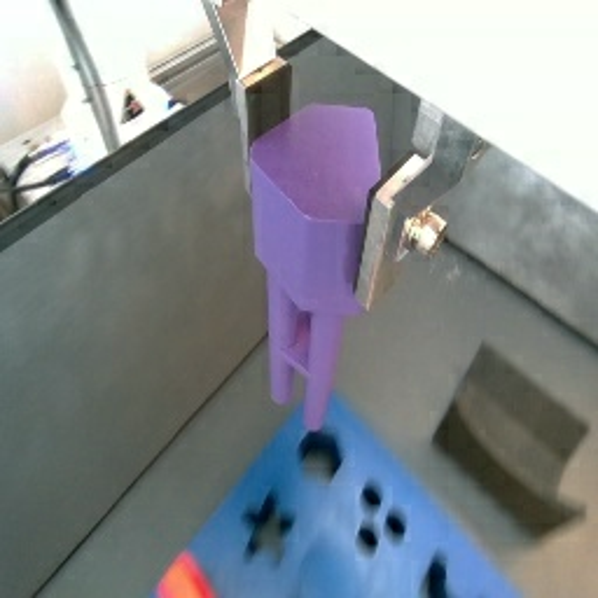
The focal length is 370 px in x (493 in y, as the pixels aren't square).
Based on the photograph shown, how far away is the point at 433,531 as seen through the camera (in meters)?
0.317

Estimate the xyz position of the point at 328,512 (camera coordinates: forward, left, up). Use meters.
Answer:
(0.325, -0.032, -0.141)

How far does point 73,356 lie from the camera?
34.5 centimetres

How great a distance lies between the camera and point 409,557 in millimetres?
308

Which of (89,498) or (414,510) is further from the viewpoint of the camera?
(89,498)

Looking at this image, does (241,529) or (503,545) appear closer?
(241,529)

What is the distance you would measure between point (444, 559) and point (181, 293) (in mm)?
320

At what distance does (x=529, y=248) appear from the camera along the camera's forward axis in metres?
0.495

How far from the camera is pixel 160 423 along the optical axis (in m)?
0.392

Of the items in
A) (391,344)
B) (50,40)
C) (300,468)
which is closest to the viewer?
(300,468)

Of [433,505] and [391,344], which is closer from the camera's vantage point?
[433,505]

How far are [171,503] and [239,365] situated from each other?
0.137 metres

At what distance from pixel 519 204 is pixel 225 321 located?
1.367 feet

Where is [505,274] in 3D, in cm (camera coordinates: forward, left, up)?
(50.7, -29.8, 2.8)

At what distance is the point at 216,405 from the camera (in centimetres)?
42.7

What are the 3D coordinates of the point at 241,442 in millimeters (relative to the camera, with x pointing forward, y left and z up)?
(406, 56, -118)

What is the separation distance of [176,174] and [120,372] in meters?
0.168

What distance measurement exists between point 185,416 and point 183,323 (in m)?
0.079

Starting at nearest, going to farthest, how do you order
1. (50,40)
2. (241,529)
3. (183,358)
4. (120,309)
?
(241,529) → (120,309) → (183,358) → (50,40)

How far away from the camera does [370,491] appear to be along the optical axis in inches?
13.55

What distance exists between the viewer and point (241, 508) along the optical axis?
1.070ft

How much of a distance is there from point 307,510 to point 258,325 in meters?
0.186

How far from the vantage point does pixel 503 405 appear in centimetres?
41.8
